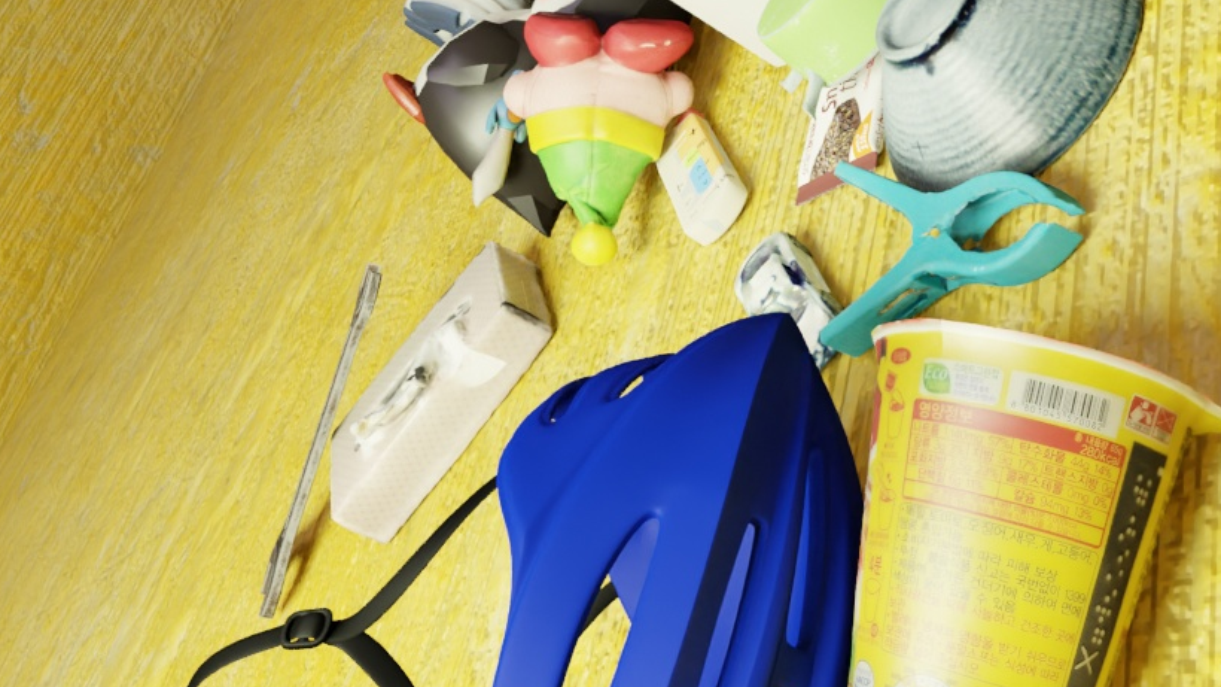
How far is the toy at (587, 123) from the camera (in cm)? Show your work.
Edges: (591, 21), (591, 266)
True span across the line of sight ≈ 13.9 cm
Apparent span = 266 - 21 = 245 px
Focal length ≈ 1370 px
Depth = focal length · true span / apparent span = 1370 · 13.9 / 245 = 77.7 cm
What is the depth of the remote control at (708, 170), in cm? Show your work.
Edges: (671, 127), (731, 226)
True span across the line of sight ≈ 6.4 cm
Apparent span = √((731 - 671)² + (226 - 127)²) = 116 px
Depth = focal length · true span / apparent span = 1370 · 6.4 / 116 = 75.6 cm
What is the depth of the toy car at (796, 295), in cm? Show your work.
Edges: (736, 278), (835, 354)
True span across the line of sight ≈ 5.6 cm
Apparent span = √((835 - 736)² + (354 - 278)²) = 125 px
Depth = focal length · true span / apparent span = 1370 · 5.6 / 125 = 61.4 cm
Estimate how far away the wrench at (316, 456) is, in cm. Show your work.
Edges: (374, 264), (262, 618)
True span across the line of sight ≈ 24.3 cm
Apparent span = √((374 - 262)² + (618 - 264)²) = 371 px
Depth = focal length · true span / apparent span = 1370 · 24.3 / 371 = 89.7 cm
